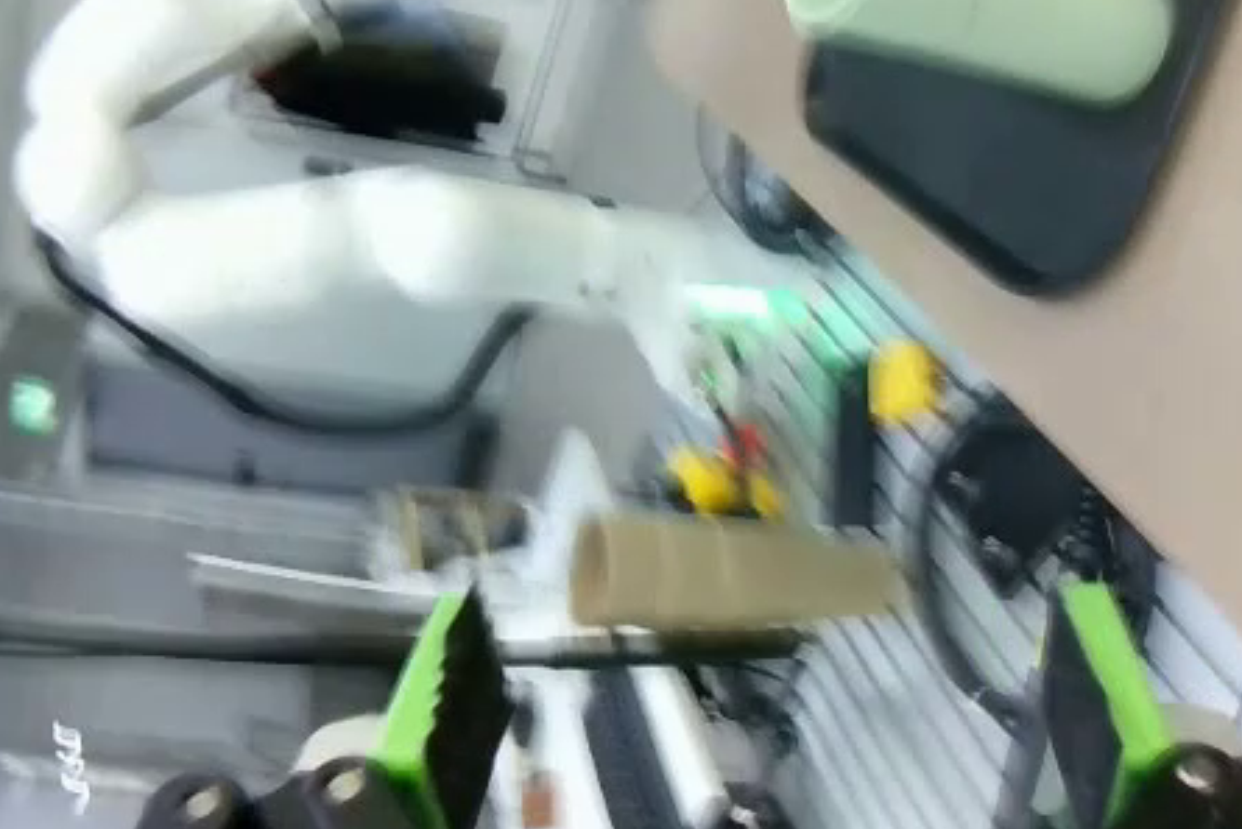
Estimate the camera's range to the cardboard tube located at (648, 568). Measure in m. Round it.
0.67 metres
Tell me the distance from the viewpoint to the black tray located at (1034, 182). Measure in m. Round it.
0.49 metres
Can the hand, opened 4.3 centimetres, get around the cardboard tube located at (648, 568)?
no
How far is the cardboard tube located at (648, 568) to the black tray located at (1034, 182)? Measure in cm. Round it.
37 centimetres
